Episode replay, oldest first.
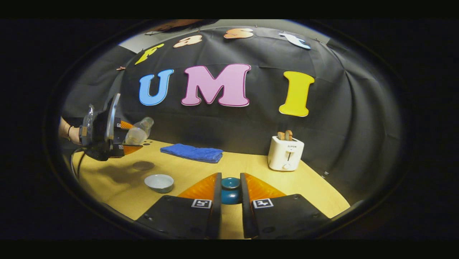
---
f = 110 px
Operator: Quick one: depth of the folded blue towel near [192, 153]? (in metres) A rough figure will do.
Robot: 0.54
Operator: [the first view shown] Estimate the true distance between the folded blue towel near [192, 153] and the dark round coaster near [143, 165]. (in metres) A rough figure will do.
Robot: 0.28
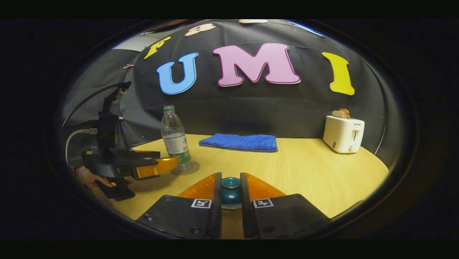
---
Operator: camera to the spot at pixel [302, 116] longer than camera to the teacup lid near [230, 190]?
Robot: Yes.
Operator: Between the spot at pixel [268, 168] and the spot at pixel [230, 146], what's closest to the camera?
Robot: spot at pixel [268, 168]
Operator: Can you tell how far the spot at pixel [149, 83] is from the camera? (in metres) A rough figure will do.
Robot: 0.47
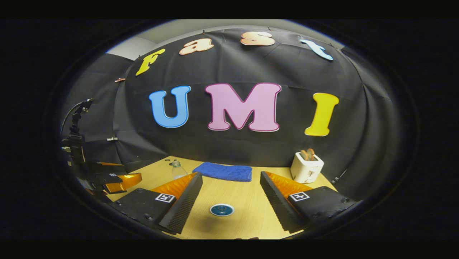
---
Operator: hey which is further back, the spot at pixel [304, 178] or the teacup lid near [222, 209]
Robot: spot at pixel [304, 178]
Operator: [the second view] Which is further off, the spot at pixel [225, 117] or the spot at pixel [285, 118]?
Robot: spot at pixel [225, 117]
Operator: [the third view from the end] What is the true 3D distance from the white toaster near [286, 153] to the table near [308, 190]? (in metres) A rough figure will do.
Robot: 0.20
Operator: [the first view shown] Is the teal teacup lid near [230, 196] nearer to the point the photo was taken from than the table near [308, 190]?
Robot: Yes.
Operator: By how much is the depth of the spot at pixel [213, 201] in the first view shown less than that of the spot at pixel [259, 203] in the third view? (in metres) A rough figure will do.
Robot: 0.31
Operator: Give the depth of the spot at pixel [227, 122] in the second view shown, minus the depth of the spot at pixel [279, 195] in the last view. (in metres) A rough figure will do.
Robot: 0.49
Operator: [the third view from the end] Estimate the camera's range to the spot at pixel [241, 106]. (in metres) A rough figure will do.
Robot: 0.53
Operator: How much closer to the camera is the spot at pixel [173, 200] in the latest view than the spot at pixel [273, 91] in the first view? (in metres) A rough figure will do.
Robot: 0.40
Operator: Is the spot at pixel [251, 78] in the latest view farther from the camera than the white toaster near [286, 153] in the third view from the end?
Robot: Yes.
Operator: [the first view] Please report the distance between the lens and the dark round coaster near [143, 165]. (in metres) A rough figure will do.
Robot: 0.34
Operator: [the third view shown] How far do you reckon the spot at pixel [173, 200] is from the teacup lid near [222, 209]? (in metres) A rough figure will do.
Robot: 0.38
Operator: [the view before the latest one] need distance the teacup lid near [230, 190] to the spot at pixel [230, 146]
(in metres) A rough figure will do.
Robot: 0.33
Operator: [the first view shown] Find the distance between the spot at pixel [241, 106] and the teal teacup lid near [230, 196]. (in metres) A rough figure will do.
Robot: 0.50
